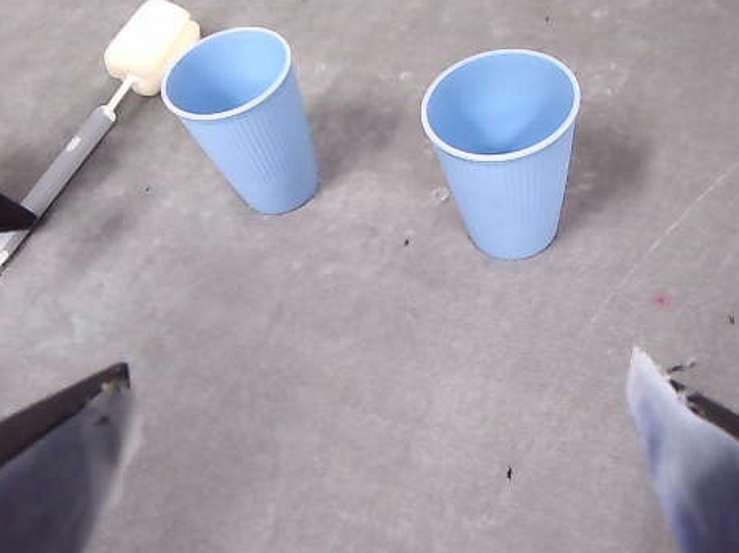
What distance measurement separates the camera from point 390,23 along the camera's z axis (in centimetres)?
59.3

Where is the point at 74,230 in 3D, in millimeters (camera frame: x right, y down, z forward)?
(-219, -35, 541)

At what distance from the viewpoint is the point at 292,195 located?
49.1 centimetres

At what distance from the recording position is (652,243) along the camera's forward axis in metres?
0.422

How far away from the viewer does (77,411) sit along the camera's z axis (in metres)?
0.108

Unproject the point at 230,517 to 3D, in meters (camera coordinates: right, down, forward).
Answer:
(-0.074, 0.128, 0.392)

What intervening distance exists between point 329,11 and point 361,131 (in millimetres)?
153

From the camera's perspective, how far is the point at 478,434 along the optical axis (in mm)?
385

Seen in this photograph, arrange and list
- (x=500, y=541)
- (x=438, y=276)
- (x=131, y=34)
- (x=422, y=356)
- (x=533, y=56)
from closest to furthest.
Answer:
1. (x=500, y=541)
2. (x=533, y=56)
3. (x=422, y=356)
4. (x=438, y=276)
5. (x=131, y=34)

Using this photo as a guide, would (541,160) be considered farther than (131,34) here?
No

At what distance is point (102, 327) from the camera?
19.09 inches

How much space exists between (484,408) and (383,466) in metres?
0.062

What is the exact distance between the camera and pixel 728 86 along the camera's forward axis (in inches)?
18.58

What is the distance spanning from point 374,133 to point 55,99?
30.3 cm

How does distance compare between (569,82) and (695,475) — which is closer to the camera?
(695,475)

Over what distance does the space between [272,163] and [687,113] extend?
0.274 m

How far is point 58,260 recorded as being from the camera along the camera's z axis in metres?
0.528

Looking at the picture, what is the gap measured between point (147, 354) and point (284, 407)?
0.343 ft

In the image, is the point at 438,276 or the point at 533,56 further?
the point at 438,276

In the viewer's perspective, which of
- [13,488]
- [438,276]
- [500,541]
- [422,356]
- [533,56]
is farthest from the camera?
[438,276]

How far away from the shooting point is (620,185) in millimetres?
450

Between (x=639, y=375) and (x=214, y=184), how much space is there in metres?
0.443

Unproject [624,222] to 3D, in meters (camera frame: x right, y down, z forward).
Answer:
(0.156, -0.033, 0.434)
